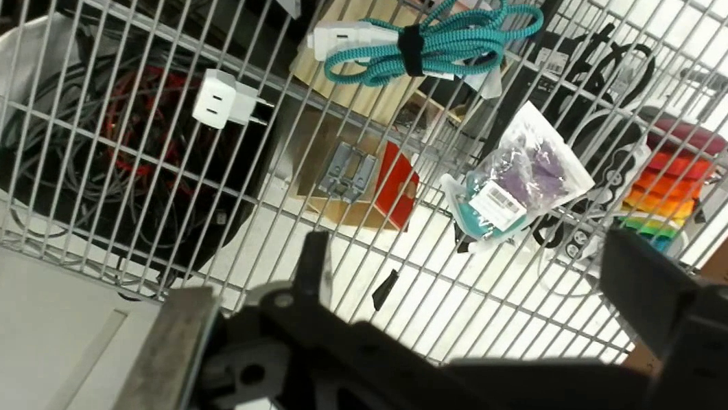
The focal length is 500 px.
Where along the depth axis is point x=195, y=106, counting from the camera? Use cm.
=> Its depth is about 43.4 cm.
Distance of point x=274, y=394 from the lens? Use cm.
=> Looks like 11.8 cm.
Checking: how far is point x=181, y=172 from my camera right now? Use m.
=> Somewhere near 0.497 m.
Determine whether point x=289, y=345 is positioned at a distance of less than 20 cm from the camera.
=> yes
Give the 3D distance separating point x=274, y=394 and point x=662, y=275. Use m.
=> It's about 0.101 m.
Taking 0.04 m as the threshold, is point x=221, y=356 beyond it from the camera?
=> yes
